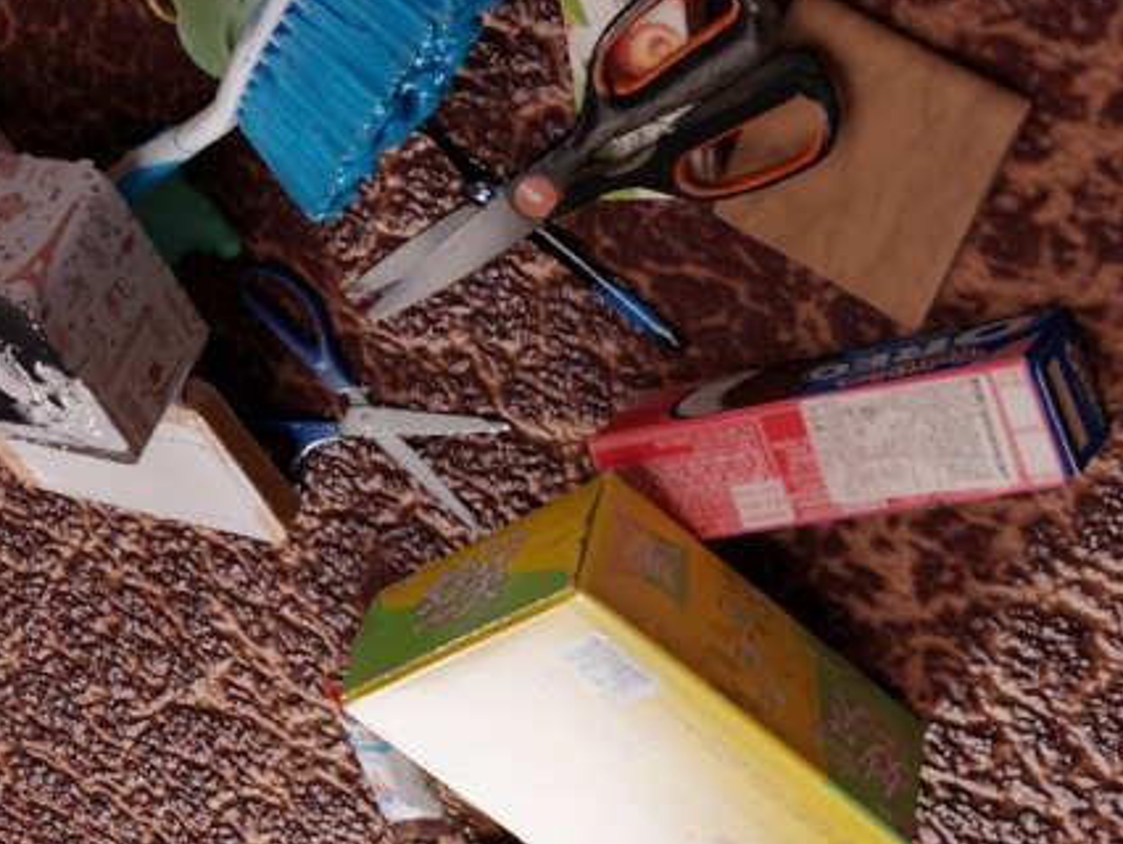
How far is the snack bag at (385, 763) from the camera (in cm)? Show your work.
Opposite edges: (338, 704), (452, 818)
Actual size ≈ 8.3 cm
Size in the image = sqrt((452 - 338)^2 + (818 - 704)^2) = 161 px
Focal length ≈ 2420 px
Depth = focal length * actual size / size in the image = 2420 * 8.3 / 161 = 124.8 cm
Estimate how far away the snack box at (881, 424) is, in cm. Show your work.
Opposite edges: (594, 464), (1089, 365)
Actual size ≈ 20.7 cm
Size in the image = sqrt((1089 - 594)^2 + (464 - 365)^2) = 505 px
Depth = focal length * actual size / size in the image = 2420 * 20.7 / 505 = 99.2 cm
